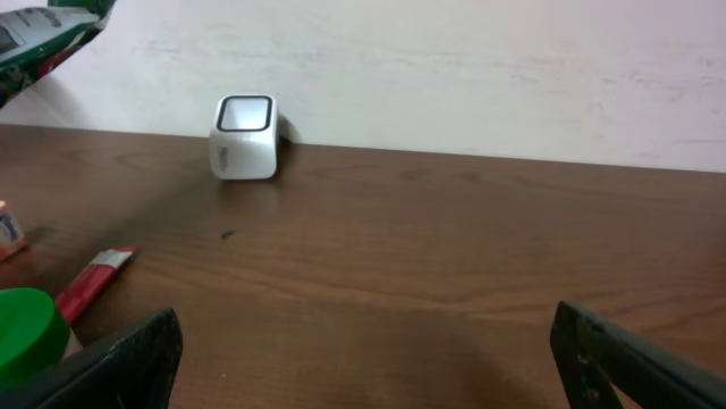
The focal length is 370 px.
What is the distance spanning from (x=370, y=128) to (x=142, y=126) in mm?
404

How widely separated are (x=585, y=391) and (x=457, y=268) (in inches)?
11.20

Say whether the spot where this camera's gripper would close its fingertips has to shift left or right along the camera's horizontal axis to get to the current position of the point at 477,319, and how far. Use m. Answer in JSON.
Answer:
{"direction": "right", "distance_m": 0.099}

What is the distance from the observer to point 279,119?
0.61 meters

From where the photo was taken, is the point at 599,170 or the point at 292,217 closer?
the point at 292,217

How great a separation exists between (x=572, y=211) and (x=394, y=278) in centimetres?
26.5

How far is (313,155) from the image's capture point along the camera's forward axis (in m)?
0.58

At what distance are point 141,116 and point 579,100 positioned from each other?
2.318 ft

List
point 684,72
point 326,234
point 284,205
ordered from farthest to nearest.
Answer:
1. point 684,72
2. point 284,205
3. point 326,234

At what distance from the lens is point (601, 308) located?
320mm

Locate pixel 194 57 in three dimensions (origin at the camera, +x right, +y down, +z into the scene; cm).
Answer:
(-25.8, -22.7, 57.1)

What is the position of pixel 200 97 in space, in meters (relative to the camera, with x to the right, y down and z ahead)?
(-0.263, -0.174, 0.604)

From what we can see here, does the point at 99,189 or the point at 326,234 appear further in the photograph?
the point at 99,189

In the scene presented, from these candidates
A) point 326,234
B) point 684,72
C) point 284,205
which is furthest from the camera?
point 684,72

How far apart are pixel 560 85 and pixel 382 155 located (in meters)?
0.28

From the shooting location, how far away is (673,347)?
28.7 centimetres

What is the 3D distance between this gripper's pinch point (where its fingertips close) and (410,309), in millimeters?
232

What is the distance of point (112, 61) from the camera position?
1.942ft

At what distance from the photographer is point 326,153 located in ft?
1.93

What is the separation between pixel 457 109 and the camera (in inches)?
22.09

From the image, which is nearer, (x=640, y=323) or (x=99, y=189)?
(x=640, y=323)

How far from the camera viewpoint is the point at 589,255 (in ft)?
1.26

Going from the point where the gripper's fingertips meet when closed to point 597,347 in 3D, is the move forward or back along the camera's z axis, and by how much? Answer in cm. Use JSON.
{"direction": "back", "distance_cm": 1.8}

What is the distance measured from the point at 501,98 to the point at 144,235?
19.88 inches

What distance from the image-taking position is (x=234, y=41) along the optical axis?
1.809 feet

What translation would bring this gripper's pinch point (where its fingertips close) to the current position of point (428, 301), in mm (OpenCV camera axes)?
(61, 52, 229)

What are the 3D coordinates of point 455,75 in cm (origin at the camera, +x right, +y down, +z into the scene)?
(14.0, -18.6, 53.6)
